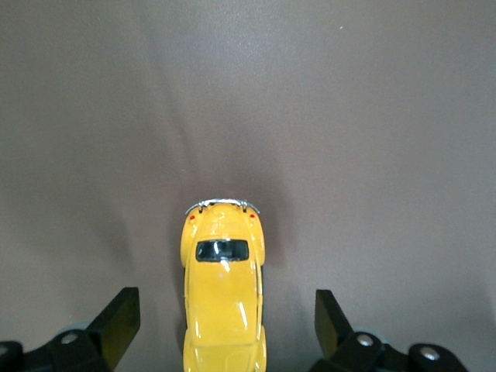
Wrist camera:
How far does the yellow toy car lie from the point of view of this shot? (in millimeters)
Approximately 144 millimetres
